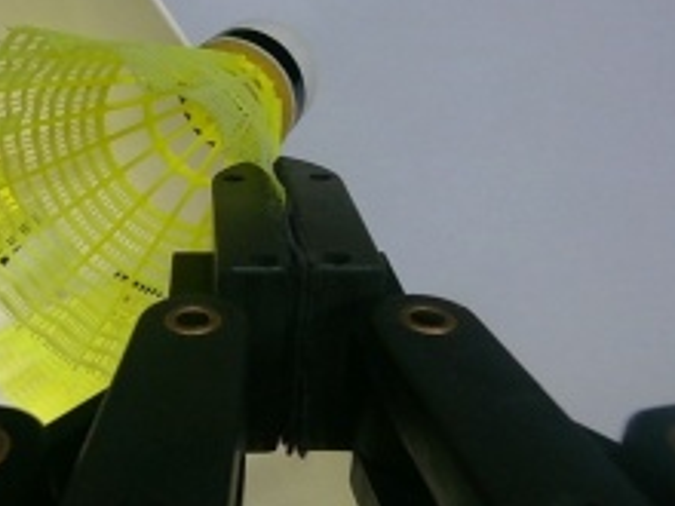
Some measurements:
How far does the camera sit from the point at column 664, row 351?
13.3 inches
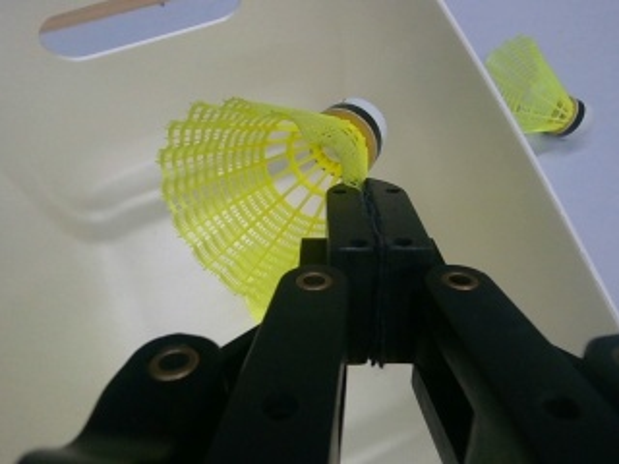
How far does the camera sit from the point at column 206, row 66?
8.6 inches
